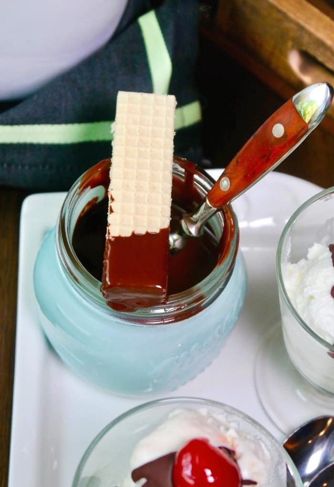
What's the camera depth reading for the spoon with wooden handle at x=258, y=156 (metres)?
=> 0.344 m
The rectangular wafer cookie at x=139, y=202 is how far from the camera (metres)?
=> 0.342 m
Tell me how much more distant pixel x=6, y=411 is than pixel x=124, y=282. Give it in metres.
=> 0.079 m
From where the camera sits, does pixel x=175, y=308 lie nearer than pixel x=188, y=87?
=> yep
